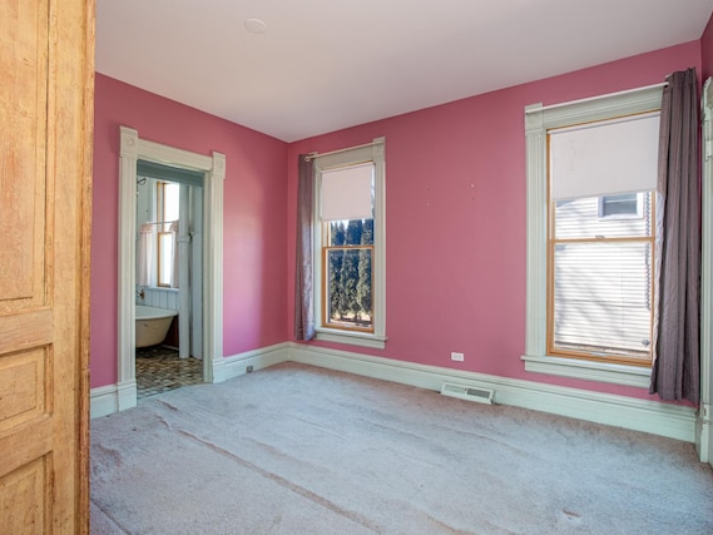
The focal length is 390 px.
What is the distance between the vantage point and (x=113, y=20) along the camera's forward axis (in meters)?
2.54

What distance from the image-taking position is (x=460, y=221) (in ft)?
12.2

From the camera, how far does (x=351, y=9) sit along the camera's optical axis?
2427 millimetres

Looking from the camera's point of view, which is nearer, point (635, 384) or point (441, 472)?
point (441, 472)

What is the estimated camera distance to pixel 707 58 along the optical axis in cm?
254

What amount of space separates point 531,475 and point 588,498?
12.0 inches

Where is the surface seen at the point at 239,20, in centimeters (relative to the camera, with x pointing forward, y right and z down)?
(255, -75, -159)

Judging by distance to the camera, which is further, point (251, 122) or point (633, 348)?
point (251, 122)

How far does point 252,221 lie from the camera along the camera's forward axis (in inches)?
181

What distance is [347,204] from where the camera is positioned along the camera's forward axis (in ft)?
14.9

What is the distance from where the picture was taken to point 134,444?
2.77 m

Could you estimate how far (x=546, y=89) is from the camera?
3.27 m

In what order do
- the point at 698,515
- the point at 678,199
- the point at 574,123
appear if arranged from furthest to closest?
1. the point at 574,123
2. the point at 678,199
3. the point at 698,515

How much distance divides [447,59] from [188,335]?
4.60 m

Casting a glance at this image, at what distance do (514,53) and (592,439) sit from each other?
287 cm

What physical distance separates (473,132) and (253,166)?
8.12 feet

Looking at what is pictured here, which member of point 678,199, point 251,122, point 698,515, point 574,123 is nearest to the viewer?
point 698,515

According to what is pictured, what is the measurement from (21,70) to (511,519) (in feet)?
8.42

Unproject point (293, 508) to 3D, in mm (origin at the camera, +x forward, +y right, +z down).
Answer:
(2042, -322, 1247)

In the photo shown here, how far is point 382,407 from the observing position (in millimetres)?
3402

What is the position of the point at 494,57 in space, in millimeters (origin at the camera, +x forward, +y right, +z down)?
(2957, 1051, -1602)

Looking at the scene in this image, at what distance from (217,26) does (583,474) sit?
3.65 meters
